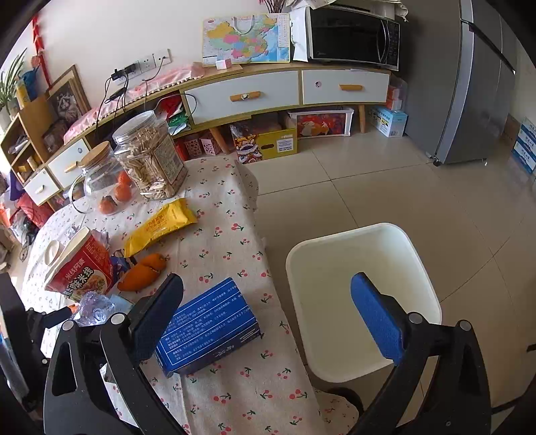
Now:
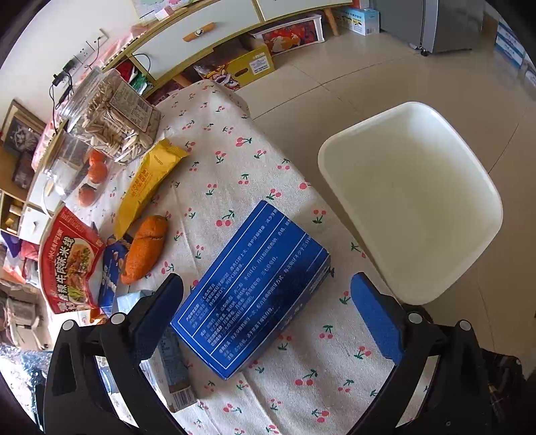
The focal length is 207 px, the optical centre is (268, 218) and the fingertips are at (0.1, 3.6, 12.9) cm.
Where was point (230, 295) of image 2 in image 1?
[192, 323]
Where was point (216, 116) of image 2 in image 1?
[226, 197]
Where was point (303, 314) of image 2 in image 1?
[234, 354]
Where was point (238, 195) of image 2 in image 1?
[219, 265]
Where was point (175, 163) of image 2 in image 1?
[185, 224]
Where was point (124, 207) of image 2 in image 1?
[137, 235]
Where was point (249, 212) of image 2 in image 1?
[221, 280]
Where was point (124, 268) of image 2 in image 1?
[123, 278]
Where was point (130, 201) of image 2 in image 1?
[144, 234]
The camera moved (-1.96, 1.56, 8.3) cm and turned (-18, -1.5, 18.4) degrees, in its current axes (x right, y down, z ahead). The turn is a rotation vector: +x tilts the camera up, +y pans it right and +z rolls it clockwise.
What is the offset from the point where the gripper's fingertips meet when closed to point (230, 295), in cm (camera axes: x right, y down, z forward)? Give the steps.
Same point in image 1: (192, 323)
Lens distortion: too large to triangulate
Depth: about 11.7 cm
Right of the camera: about -2.3 cm
Down from the camera: about 4.6 cm
Offset = (right, down, depth) - fingertips = (-2.3, 4.6, 11.7) - (0.1, 3.6, 12.9) = (-2.4, 1.0, -1.2) cm
Between the fingers? maybe
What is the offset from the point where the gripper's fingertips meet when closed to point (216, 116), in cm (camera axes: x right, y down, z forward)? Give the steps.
Same point in image 1: (226, 197)
Lens distortion: too large to triangulate
Depth: about 23.5 cm
Right of the camera: about -6.6 cm
Down from the camera: about -13.0 cm
Offset = (right, down, depth) - fingertips = (-6.6, -13.0, 23.5) - (0.1, 3.6, 12.9) = (-6.7, -16.6, 10.6) cm
Between the fingers? no
